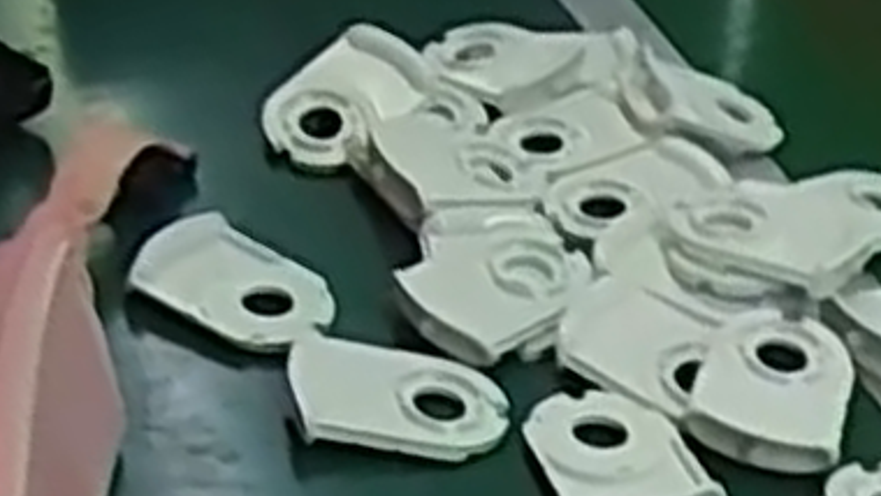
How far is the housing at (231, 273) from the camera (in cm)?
71.1
